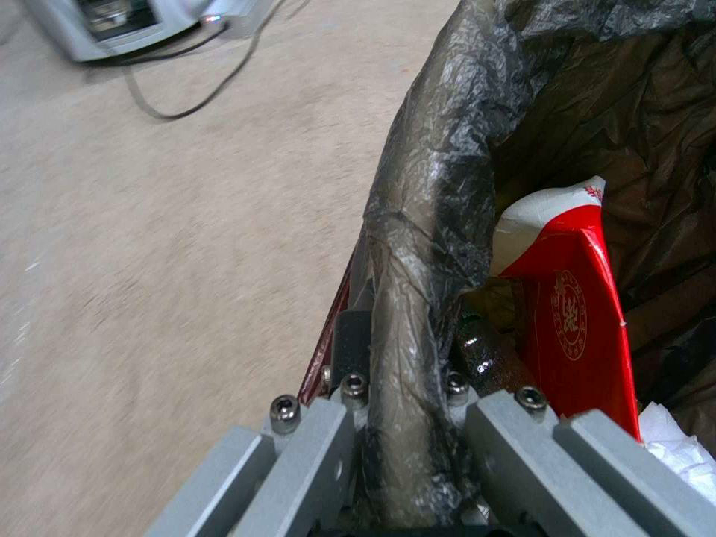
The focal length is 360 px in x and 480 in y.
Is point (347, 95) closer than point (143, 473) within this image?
No

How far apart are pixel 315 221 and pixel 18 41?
1.112m

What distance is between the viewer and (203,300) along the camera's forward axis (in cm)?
53.0

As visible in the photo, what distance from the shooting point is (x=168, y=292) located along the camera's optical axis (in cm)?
54.4

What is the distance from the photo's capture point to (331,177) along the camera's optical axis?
0.606 metres

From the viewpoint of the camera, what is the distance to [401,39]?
0.767 meters

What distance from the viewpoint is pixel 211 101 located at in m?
0.760

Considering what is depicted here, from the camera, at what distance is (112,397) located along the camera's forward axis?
18.81 inches

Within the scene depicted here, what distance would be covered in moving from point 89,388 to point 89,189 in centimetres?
33.8

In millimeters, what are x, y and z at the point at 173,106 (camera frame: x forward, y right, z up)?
(771, -391, 267)

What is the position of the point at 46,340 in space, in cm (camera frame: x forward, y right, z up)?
(53.5, -46.2, -7.7)

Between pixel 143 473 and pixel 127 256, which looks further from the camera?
pixel 127 256

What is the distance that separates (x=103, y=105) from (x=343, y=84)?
0.557 metres

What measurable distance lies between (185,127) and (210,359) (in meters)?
0.423

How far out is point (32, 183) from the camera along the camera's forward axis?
71.5 centimetres

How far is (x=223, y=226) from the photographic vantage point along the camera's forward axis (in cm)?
59.0

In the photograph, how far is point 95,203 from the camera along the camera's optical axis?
66.0cm

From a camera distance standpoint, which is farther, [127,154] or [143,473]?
[127,154]

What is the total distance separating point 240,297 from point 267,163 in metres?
0.210

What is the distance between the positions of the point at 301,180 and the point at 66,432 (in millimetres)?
422

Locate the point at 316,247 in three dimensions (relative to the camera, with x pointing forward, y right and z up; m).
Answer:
(0.543, -0.059, 0.027)
